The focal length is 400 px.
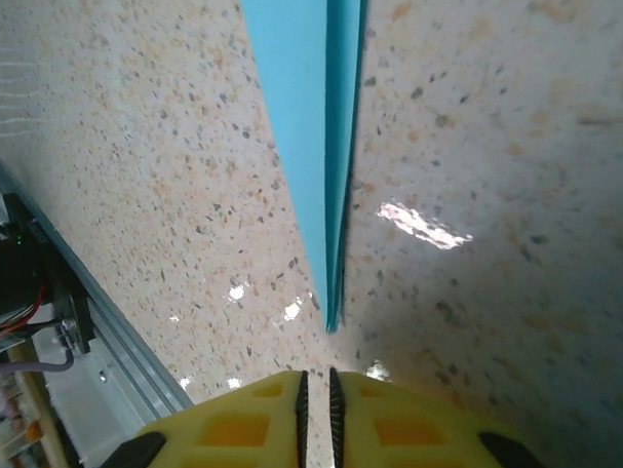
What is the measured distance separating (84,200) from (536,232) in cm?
24.0

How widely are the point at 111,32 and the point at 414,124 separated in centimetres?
13.0

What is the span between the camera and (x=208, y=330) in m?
0.16

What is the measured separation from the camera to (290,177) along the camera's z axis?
95 mm

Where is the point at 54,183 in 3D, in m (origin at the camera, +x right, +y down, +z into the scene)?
(-0.176, -0.035, 0.275)

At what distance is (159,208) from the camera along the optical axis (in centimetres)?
15.8

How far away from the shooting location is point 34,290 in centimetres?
34.2

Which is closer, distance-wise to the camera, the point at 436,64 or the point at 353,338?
the point at 436,64

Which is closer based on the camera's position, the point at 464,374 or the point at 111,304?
the point at 464,374

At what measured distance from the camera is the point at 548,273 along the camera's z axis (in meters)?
0.06

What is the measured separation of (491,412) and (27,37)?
28.3cm

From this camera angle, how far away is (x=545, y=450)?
6.8 centimetres

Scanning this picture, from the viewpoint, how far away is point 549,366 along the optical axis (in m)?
0.06

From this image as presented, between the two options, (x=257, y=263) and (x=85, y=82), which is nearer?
(x=257, y=263)

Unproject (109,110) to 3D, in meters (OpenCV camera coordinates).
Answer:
(-0.085, -0.052, 0.168)

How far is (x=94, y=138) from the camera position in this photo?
190 mm

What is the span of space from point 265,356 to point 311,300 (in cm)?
3.7

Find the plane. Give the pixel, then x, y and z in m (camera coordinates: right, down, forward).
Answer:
(302, 114), at (-0.002, -0.026, 0.087)
